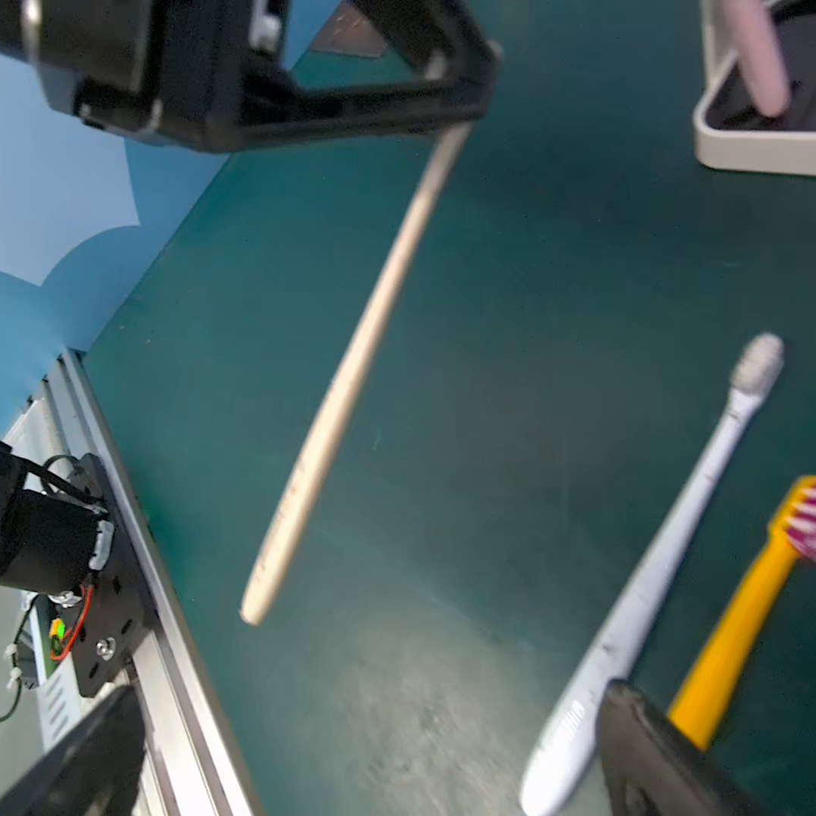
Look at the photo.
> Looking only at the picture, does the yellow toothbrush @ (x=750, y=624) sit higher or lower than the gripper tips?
Higher.
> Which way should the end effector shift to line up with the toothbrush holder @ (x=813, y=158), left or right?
Right.
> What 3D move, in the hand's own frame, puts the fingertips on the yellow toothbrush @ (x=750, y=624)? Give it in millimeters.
Right by 128 millimeters, down by 42 millimeters, forward by 62 millimeters.
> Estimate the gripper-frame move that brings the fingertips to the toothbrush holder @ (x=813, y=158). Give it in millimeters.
Right by 188 millimeters, up by 86 millimeters, forward by 176 millimeters.
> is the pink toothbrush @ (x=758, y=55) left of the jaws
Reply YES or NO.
NO.
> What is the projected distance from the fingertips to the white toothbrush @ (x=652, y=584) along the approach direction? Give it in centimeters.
Around 8.2 centimeters.
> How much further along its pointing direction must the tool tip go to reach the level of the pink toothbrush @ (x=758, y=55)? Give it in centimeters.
Around 18.3 centimeters.
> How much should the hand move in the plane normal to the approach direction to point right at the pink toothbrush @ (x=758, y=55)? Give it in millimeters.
Right by 158 millimeters, up by 120 millimeters.
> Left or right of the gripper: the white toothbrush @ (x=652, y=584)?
Right.
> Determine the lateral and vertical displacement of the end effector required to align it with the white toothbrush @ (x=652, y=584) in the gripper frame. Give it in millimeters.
Right by 106 millimeters, down by 44 millimeters.
